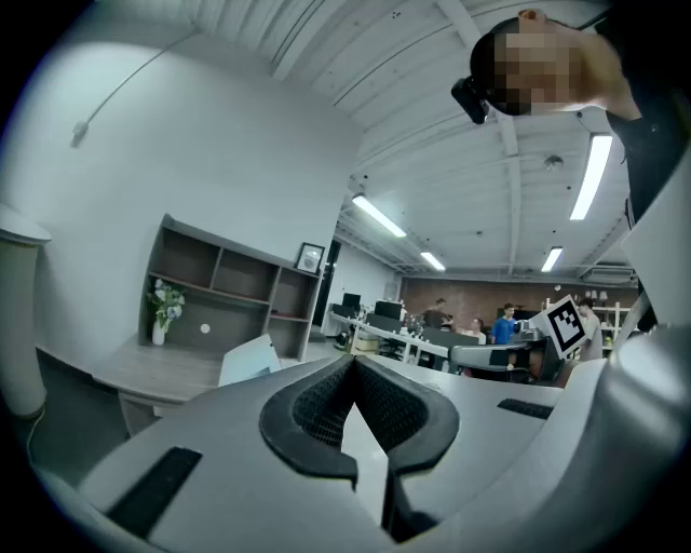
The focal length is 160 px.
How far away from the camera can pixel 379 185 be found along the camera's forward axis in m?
2.26

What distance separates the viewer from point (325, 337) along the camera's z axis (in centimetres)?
394.8

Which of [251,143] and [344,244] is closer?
[251,143]

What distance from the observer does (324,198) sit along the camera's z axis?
1.17 metres

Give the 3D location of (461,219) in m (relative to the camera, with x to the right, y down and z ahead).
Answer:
(1.962, -0.980, 2.442)

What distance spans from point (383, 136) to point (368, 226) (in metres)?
2.13

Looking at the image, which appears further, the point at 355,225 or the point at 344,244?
the point at 344,244

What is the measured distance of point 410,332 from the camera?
2.67 meters

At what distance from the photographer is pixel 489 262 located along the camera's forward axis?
3.57 meters

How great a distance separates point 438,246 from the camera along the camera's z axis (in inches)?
144.52

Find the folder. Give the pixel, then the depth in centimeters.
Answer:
(246,360), 53.1 centimeters

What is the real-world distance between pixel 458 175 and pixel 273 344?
8.529ft

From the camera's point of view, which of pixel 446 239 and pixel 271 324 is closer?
pixel 271 324

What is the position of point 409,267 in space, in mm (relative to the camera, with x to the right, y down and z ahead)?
(2054, -288, 5334)

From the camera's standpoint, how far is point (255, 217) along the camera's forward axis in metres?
0.86

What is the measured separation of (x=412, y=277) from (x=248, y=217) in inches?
214.10

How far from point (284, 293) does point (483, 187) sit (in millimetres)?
2601

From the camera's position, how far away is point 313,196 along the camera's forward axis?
3.625 feet
